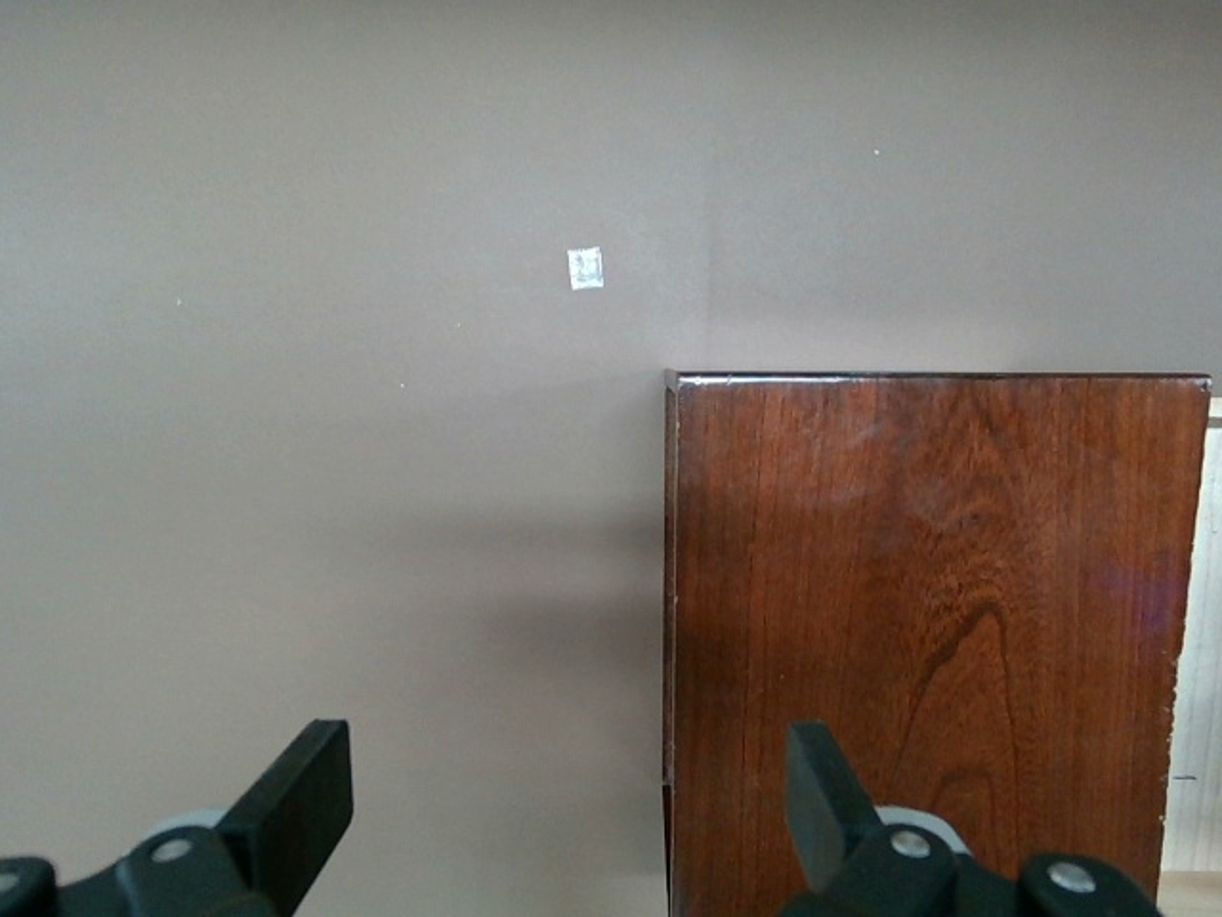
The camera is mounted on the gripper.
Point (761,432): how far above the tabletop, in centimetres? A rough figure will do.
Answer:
approximately 21 cm
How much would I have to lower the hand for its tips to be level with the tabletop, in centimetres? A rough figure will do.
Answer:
approximately 41 cm
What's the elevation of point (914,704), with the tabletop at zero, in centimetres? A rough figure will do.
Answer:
approximately 21 cm
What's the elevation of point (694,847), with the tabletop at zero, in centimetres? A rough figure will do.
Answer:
approximately 21 cm
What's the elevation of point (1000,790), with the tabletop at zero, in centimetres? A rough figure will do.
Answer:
approximately 21 cm
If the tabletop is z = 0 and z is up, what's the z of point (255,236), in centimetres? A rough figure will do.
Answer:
approximately 0 cm
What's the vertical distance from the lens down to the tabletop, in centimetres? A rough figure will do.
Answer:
approximately 57 cm
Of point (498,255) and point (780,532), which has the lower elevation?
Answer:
point (498,255)
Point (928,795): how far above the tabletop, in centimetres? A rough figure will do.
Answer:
approximately 21 cm
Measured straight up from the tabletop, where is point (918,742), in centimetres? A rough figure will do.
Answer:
approximately 21 cm
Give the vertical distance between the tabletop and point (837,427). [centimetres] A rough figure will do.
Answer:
approximately 21 cm
